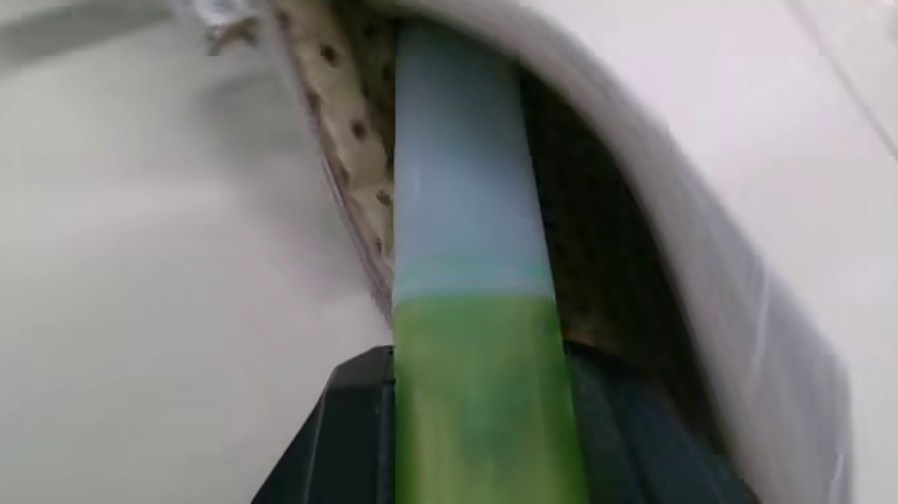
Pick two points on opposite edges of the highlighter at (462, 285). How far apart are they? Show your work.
Actual size ≈ 2.3 cm
Opposite edges: (395, 287), (553, 284)
Size in pixels = sqrt((553 - 395)^2 + (287 - 284)^2) = 158 px
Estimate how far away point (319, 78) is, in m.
0.106
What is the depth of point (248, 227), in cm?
15.4
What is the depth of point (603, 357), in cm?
8.2
